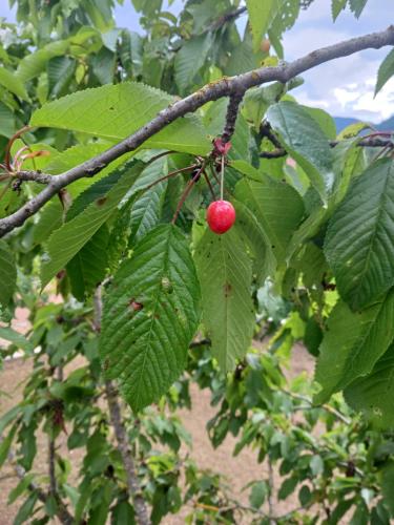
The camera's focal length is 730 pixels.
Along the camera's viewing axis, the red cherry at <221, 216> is 47.0 centimetres out.
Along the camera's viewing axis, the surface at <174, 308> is 45.6 centimetres out.
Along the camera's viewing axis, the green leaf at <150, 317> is 45.7 centimetres out.
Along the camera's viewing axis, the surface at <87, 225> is 46.7 centimetres out.
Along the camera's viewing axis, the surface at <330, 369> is 51.2 centimetres out.
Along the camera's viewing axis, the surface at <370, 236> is 49.0 centimetres out.
